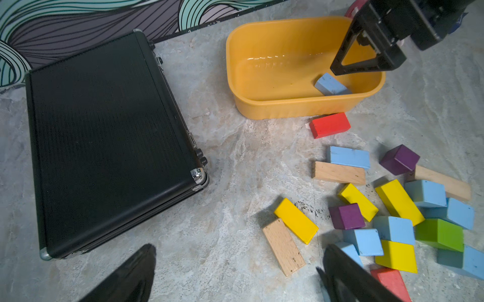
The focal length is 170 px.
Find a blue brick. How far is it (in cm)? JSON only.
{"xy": [345, 156], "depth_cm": 27.3}
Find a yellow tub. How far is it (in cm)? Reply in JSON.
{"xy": [281, 53], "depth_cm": 35.1}
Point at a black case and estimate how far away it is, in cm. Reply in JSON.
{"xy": [118, 160], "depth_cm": 22.8}
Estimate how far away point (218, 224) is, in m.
0.26
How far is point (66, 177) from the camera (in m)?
0.22
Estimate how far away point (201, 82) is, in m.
0.35
